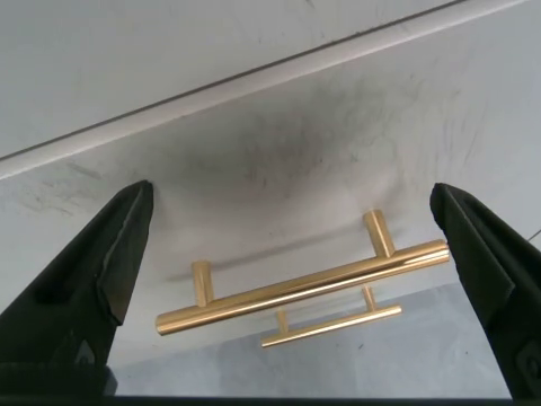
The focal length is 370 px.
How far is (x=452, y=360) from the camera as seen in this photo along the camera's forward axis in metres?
0.526

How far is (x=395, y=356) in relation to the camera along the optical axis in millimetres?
547

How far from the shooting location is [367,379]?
0.544m

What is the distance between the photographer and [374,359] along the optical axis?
1.814 feet

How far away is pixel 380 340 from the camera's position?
56.3 cm

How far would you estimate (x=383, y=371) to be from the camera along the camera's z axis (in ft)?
1.781

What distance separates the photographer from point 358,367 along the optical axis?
55.2 cm

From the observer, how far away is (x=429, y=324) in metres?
0.553

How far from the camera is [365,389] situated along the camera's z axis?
1.774ft
